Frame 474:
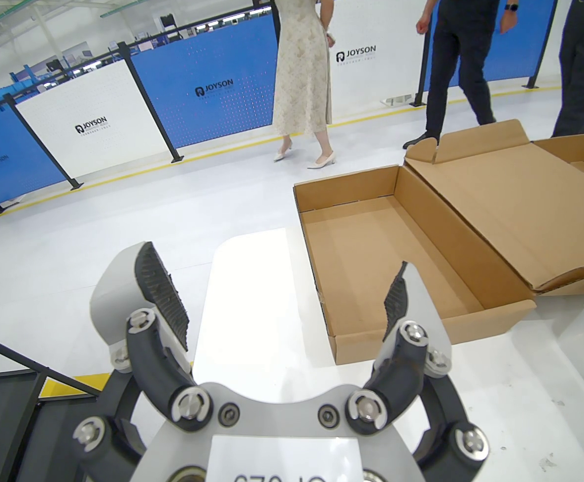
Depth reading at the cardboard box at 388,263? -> 0.38 metres
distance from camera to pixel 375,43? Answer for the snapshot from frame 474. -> 2.33 metres
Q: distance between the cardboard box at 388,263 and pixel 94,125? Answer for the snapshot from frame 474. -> 3.19 metres
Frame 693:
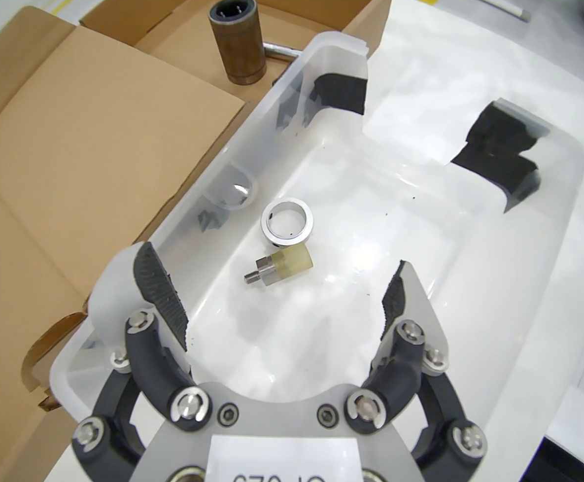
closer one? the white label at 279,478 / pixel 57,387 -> the white label at 279,478
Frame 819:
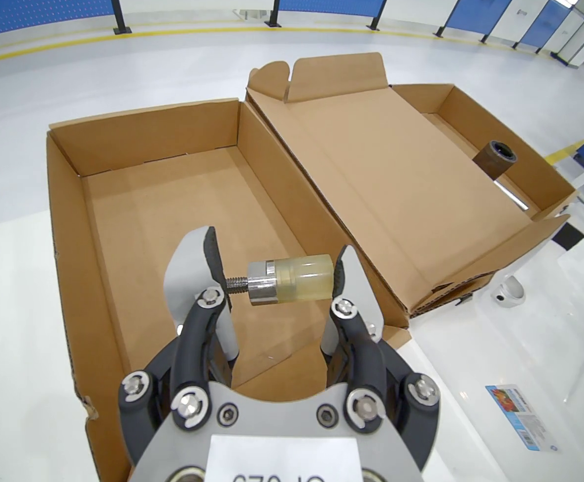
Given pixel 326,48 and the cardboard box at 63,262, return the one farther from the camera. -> pixel 326,48
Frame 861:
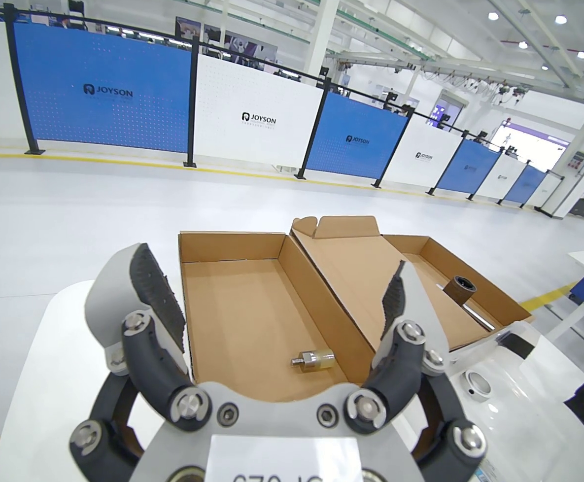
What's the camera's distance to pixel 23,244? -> 1.09 metres
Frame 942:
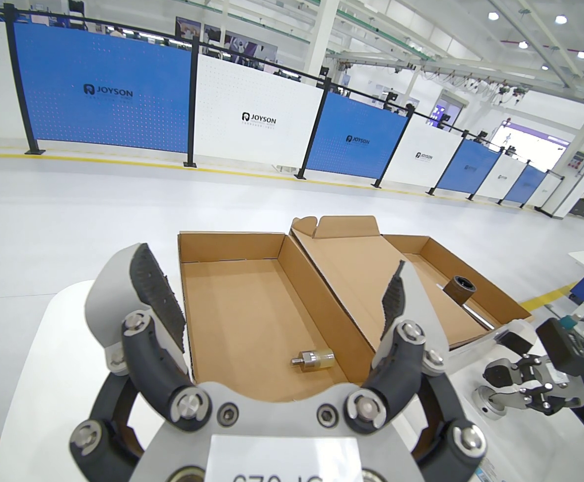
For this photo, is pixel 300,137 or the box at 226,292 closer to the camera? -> the box at 226,292
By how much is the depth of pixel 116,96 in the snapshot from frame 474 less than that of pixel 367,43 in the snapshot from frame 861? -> 2.29 metres
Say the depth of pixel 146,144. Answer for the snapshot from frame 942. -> 2.31 metres
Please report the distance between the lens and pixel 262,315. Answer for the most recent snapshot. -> 0.38 metres
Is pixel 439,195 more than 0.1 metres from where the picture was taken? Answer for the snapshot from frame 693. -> yes
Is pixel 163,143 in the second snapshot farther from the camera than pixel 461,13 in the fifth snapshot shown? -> no
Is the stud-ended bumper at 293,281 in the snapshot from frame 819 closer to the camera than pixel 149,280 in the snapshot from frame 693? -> no
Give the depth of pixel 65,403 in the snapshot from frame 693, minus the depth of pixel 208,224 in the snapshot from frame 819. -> -0.16 metres
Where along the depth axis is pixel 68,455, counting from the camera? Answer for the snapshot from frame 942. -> 0.18 metres
